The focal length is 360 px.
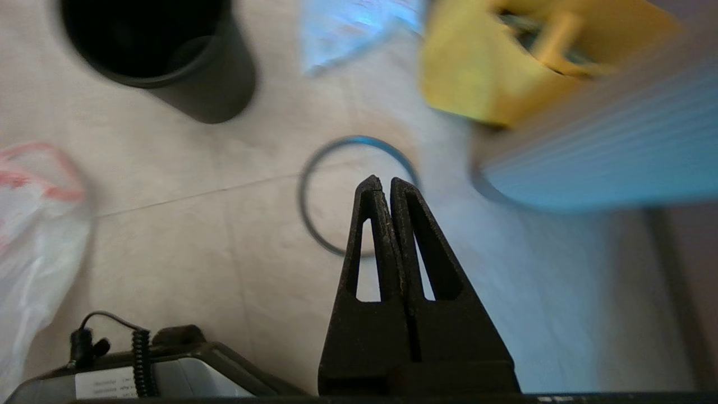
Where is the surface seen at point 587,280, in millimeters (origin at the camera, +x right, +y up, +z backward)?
(496, -167, -764)

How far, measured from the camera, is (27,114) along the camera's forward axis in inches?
29.68

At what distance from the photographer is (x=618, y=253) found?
0.778 m

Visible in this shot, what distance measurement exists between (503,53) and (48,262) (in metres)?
0.882

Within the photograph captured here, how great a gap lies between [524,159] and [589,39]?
24.6 centimetres

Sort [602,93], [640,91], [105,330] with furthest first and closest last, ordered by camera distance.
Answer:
[105,330], [602,93], [640,91]

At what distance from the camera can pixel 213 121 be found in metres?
0.745

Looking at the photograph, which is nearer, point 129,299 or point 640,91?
point 640,91

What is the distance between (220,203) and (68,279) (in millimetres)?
314

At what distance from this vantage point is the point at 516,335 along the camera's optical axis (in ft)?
2.449

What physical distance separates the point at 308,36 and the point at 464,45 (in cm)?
30.7

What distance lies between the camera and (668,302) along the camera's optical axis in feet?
2.508

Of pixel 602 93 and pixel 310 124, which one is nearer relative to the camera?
pixel 602 93

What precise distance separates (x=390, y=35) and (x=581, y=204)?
52.3cm

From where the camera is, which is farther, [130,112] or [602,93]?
[130,112]

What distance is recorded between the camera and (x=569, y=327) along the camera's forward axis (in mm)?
750

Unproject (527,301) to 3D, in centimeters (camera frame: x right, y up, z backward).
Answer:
(36.0, -20.8, -75.4)

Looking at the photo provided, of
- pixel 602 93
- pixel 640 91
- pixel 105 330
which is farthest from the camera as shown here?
pixel 105 330

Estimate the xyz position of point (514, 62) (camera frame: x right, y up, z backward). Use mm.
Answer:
(211, 190, -480)

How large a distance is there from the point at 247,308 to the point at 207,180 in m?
0.279

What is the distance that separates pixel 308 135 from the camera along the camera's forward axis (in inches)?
30.28

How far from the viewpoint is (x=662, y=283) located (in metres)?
0.770

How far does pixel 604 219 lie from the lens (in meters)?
0.784
